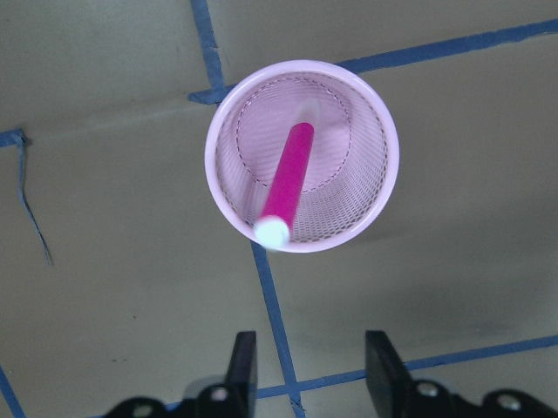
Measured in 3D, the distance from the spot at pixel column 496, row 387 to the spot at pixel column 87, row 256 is 35.5 cm.
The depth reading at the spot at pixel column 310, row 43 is 26.4 cm.
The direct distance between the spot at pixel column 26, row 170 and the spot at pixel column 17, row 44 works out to 8.4 cm.
